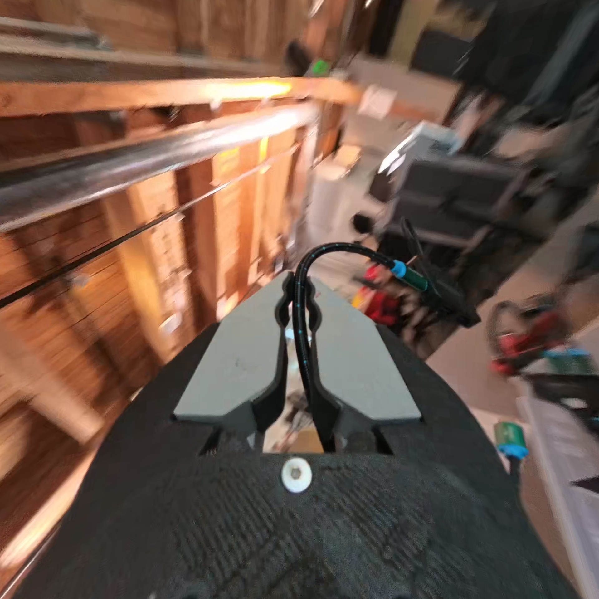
**Question:** Nearer to camera: the blue collar at <513, 450>, or the black switch at <454, 308>?
**Answer:** black switch

**Question:** So how far away from us is the surface at <62, 260> in this picture (cm)? Digits only.
**Answer:** 218

**Question:** Compute the depth of the surface at <48, 53> in camera coordinates. Give it in cm. Digits only.
**Answer:** 136

**Question:** From where the camera stands, is the surface at <193, 56> or the surface at <570, 463> closer?
**Answer:** surface at <570, 463>

**Question:** Estimate the distance that separates the black switch at <454, 308> and the blue collar at <513, 450>. Give it in cm. Digits only.
**Answer:** 22

**Question:** Which of the two, the surface at <178, 41> or the surface at <292, 102>, is further from the camera?
**Answer:** surface at <292, 102>

**Question:** Report the depth value at the surface at <576, 300>. Give it in cm. Digits only.
**Answer:** 47

